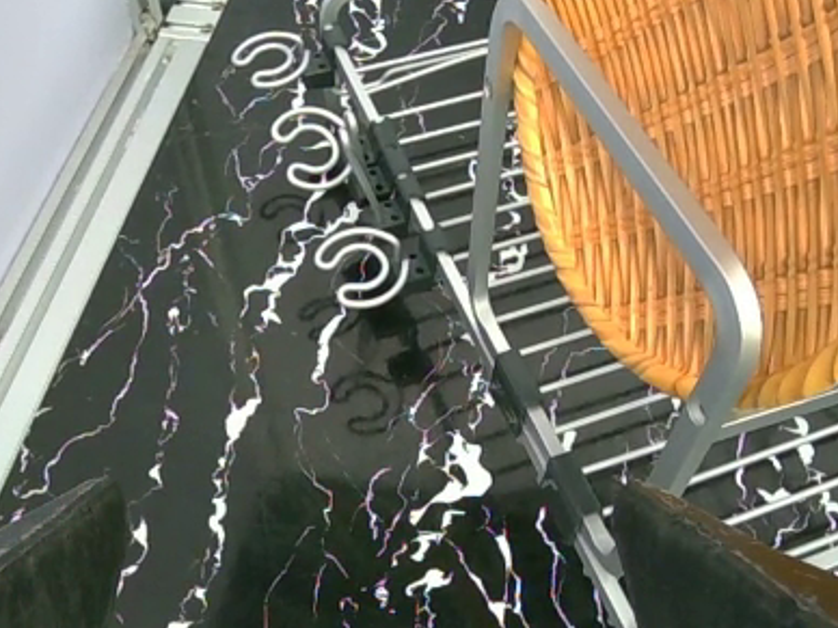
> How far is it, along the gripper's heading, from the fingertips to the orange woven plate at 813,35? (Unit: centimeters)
10.4 centimeters.
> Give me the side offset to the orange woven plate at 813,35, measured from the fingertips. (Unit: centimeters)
9.8 centimeters right.
